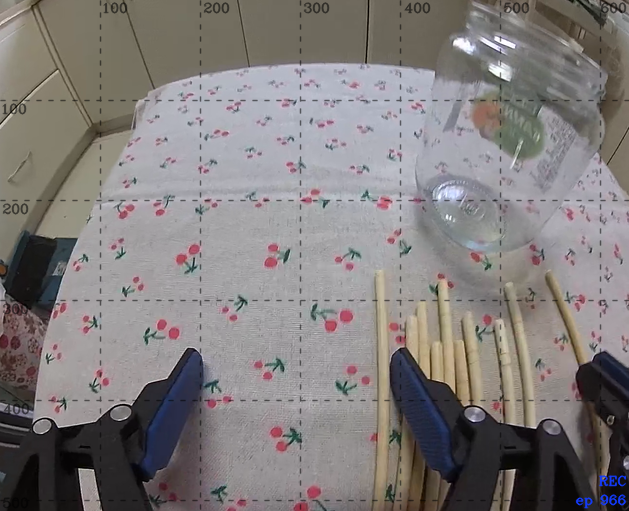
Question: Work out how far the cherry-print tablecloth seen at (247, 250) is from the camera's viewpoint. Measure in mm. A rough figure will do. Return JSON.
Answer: {"value_mm": 151}

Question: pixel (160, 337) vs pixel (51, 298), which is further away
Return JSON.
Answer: {"value": "pixel (51, 298)"}

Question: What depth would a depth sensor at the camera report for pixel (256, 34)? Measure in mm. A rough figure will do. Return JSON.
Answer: {"value_mm": 728}

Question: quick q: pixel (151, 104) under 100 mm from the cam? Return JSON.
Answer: {"value": false}

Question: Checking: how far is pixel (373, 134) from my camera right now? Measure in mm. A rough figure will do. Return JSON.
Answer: {"value_mm": 207}

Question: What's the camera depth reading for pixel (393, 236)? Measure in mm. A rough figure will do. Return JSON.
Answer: {"value_mm": 157}

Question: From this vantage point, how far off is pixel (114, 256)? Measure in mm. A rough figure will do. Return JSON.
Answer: {"value_mm": 149}

